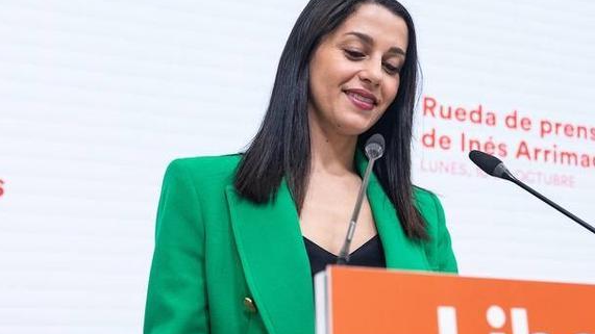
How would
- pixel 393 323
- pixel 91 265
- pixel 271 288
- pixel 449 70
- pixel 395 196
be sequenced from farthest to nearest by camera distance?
pixel 449 70 > pixel 91 265 > pixel 395 196 > pixel 271 288 > pixel 393 323

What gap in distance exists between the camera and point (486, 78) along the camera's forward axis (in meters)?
2.68

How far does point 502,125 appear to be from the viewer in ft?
8.80

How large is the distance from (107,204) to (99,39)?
1.41 ft

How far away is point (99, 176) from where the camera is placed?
2.19m

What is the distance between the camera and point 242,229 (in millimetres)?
1129

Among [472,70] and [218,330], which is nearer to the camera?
[218,330]

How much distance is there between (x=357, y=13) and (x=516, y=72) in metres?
1.57

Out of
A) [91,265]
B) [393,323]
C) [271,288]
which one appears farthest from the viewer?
[91,265]

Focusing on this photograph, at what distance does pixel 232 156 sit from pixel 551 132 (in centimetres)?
177

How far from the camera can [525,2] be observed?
9.05 feet

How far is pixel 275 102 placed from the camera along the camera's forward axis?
128cm

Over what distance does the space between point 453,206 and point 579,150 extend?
1.77 feet

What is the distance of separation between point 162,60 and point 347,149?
1059 mm

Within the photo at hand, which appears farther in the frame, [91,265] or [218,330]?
[91,265]

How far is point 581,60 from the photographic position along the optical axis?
9.27ft

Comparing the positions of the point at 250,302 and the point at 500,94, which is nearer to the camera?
the point at 250,302

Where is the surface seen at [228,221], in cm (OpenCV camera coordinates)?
(-9, 7, 115)

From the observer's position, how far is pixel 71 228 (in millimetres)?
2148

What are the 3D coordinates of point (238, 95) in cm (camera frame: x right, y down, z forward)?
(-16, -20, 235)

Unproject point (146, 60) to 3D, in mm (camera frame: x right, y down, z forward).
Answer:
(-402, -285, 2261)

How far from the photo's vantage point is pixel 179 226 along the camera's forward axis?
1.14 metres

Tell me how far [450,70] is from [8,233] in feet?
4.51
